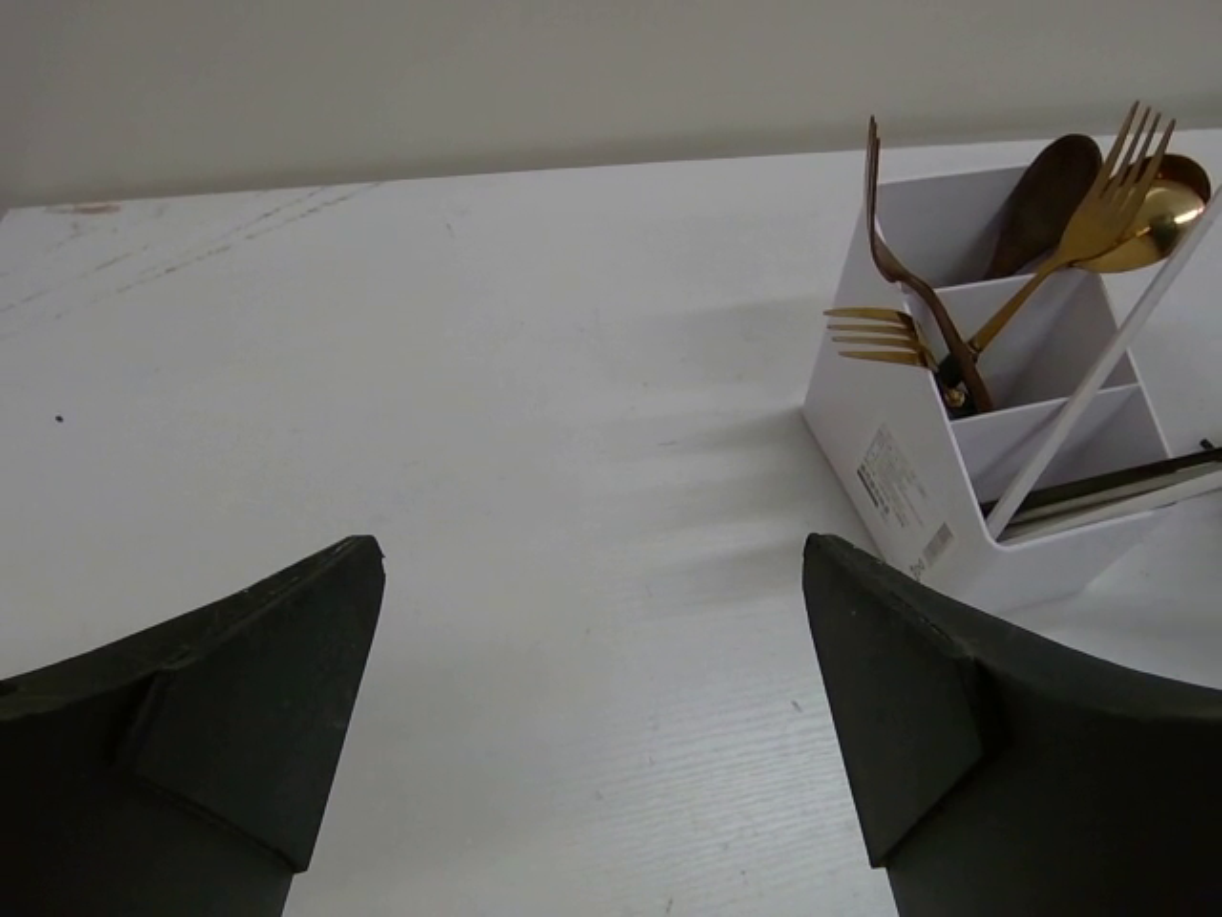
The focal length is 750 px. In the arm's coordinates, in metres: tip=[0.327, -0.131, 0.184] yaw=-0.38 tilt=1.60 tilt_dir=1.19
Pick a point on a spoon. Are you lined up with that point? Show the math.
Spoon: pixel (1041, 205)
Where the gripper would land if lowered vertically: (582, 815)
Gap right in the image: about 0.193 m
Gap up in the image: about 0.210 m
Image right, in the arm's axes = (cos(yaw), sin(yaw)) = (cos(-0.38), sin(-0.38)) = (0.929, -0.371)
Image up, in the arm's axes = (-sin(yaw), cos(yaw)) = (0.371, 0.929)
Move = gap right * image right + gap up * image up = 0.193 * (0.929, -0.371) + 0.210 * (0.371, 0.929) = (0.257, 0.123) m
Target = tip + move = (0.327, -0.131) + (0.257, 0.123) = (0.584, -0.008) m
Length of the move = sqrt(0.257^2 + 0.123^2) = 0.285 m
Lined up (within 0.02 m)? 0.285 >= 0.02, so no
